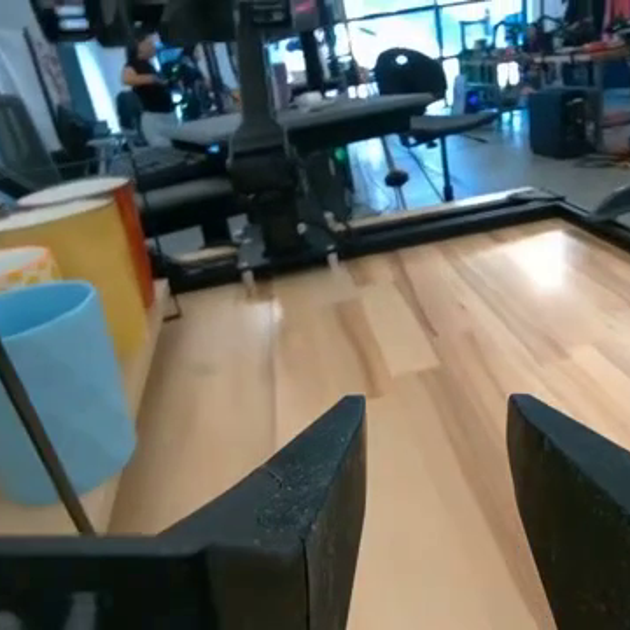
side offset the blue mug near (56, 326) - 169 mm to the left
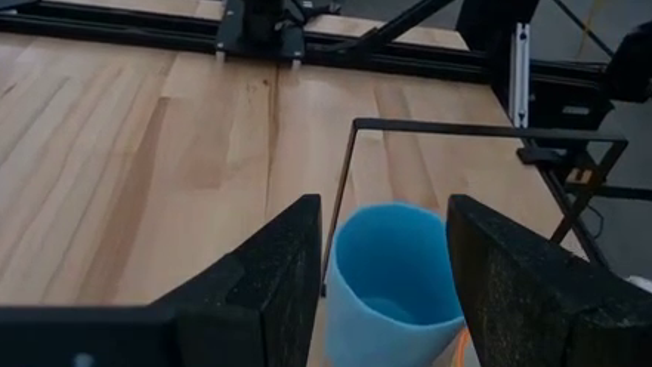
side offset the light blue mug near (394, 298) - 22 mm to the right
